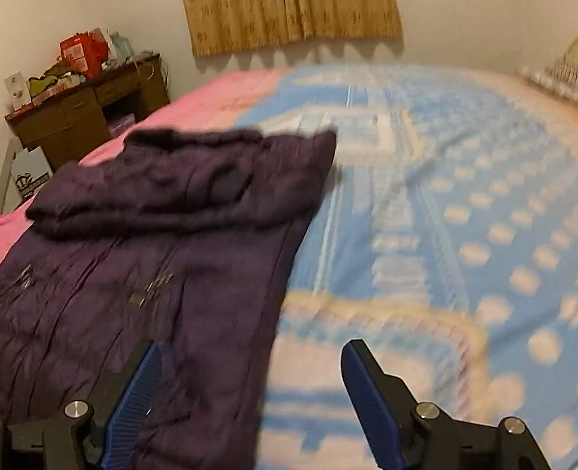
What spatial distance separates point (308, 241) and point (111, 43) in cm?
254.8

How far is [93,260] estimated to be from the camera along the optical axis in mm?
308

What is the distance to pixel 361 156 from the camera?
1.531ft

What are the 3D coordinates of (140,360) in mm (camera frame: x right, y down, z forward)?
(-45, 39, 88)

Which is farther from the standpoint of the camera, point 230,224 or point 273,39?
point 273,39

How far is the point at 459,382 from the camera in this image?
0.573 feet

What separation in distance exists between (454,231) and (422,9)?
205.7 cm

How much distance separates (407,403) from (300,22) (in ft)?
7.338

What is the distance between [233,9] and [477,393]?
2.358 metres

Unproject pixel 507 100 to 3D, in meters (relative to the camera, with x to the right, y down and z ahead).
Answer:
(0.640, -0.395, 0.727)

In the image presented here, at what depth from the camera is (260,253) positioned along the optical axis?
29.0cm

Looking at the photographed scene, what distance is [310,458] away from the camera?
158 mm

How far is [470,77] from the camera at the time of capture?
0.997 meters

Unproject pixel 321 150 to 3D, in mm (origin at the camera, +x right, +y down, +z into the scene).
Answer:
(42, -105, 394)

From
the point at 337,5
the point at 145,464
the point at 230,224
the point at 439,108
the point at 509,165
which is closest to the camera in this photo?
the point at 145,464

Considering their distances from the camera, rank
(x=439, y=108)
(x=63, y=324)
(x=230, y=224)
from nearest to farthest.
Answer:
(x=63, y=324) → (x=230, y=224) → (x=439, y=108)

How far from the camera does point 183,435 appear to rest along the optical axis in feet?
0.542

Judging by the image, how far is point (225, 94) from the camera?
102.7cm

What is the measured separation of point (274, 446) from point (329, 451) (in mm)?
34

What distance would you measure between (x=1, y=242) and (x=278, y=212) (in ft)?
1.656

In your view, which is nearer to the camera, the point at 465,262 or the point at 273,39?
the point at 465,262

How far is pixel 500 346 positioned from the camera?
18.8 cm

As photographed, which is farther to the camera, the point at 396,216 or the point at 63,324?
the point at 396,216
